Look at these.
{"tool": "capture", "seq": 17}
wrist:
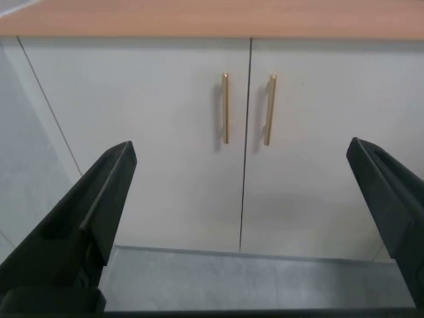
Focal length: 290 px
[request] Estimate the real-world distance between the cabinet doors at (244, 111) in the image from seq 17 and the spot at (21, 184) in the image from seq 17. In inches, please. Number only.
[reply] 18.6
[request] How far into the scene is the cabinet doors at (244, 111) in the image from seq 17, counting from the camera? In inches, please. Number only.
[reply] 21.8
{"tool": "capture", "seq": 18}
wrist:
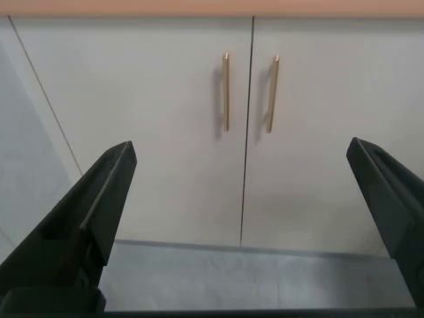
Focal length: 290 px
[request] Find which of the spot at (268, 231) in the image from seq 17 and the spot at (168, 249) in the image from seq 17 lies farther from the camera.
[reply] spot at (168, 249) in the image from seq 17
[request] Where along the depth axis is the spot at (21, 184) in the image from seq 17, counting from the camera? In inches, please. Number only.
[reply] 23.0
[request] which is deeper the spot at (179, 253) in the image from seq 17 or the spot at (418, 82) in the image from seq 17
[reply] spot at (179, 253) in the image from seq 17
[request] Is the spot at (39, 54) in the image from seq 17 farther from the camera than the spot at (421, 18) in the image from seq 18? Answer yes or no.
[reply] yes
